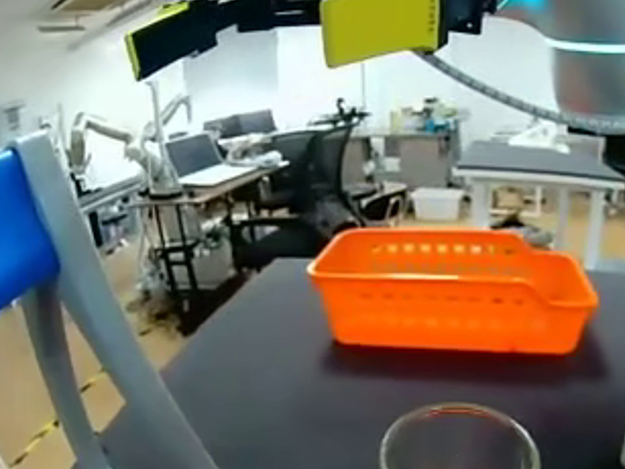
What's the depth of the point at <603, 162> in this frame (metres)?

3.701

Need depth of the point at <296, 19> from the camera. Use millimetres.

217

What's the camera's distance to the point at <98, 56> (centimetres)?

479.8

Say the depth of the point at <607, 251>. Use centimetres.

261.0

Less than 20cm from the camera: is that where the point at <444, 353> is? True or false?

false

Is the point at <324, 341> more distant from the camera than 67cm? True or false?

false

